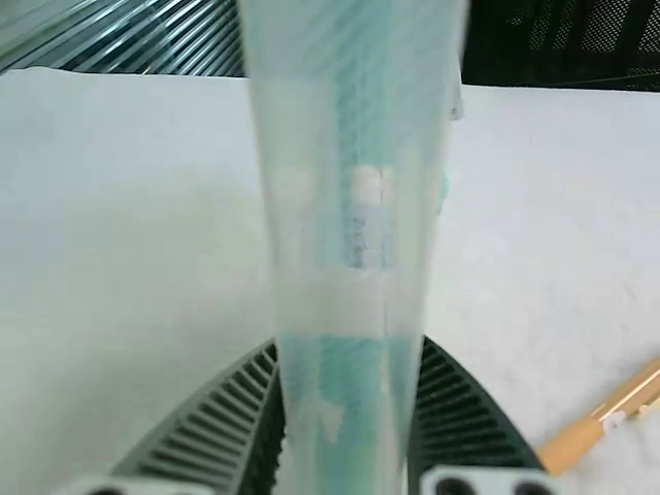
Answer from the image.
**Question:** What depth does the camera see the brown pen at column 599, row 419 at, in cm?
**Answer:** 20.6 cm

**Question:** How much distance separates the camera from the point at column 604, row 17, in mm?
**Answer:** 745 mm

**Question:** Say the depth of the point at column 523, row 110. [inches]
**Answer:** 14.9 in

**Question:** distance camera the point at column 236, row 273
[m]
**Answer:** 0.293 m

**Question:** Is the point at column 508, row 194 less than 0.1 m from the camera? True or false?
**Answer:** False

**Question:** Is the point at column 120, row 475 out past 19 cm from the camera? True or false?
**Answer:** False

